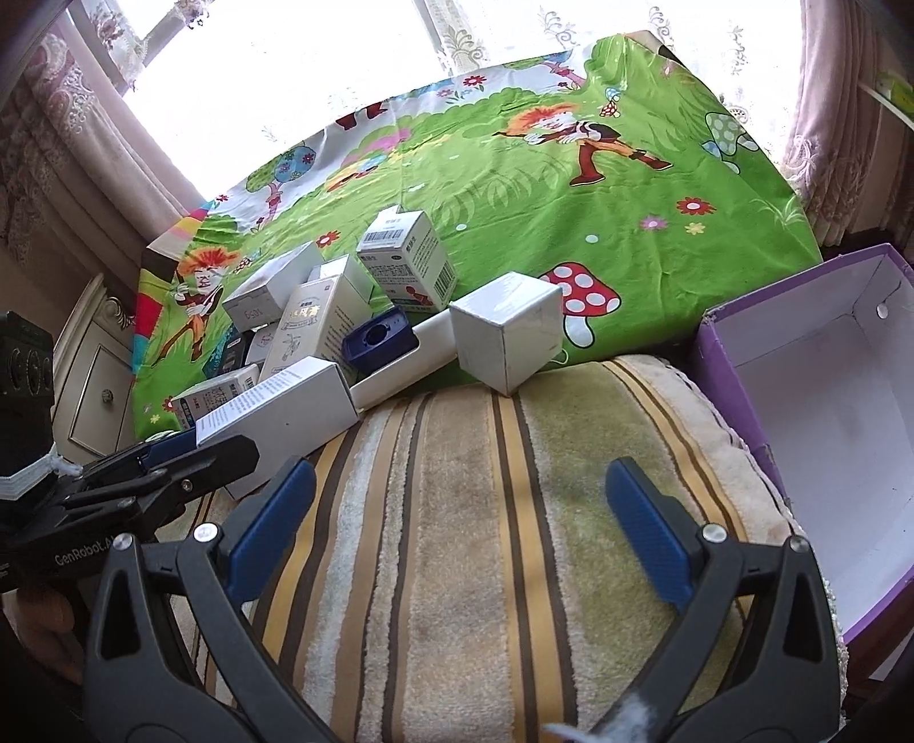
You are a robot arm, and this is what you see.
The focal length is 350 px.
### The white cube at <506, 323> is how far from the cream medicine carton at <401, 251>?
0.098 meters

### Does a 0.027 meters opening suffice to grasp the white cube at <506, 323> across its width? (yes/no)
No

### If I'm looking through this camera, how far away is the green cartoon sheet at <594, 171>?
0.299 meters

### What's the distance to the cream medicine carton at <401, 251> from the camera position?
0.207 meters

